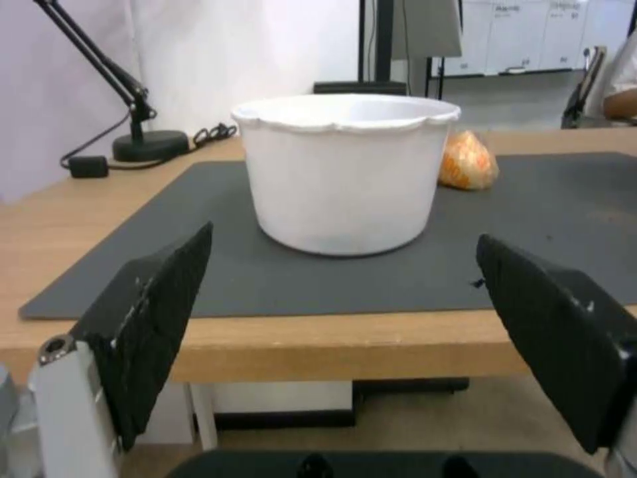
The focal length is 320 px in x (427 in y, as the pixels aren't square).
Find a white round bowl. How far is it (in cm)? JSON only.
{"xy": [344, 166], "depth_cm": 26.7}
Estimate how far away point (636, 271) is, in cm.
26.2
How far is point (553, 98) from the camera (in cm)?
293.9
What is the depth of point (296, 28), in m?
0.779
